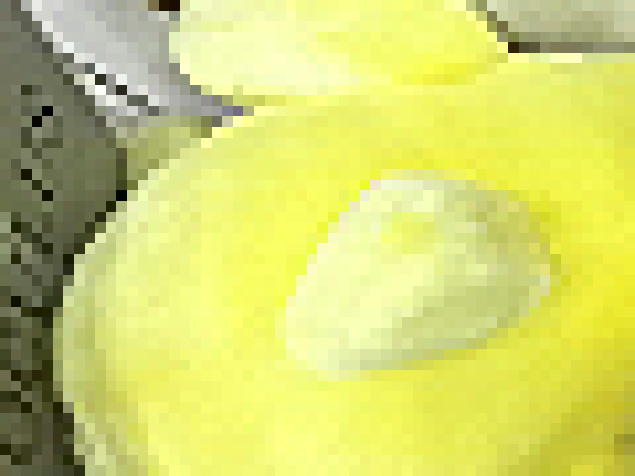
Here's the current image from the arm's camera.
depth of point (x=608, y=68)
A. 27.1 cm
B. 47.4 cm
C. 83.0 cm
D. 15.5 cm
A

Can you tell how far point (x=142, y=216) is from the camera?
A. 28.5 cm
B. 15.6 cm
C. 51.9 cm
A

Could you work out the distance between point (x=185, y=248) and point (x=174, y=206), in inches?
0.7 in.

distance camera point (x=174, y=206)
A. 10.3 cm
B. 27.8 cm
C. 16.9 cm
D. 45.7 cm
B

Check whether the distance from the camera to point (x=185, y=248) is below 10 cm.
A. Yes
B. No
B

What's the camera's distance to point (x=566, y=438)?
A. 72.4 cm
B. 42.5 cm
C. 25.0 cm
C

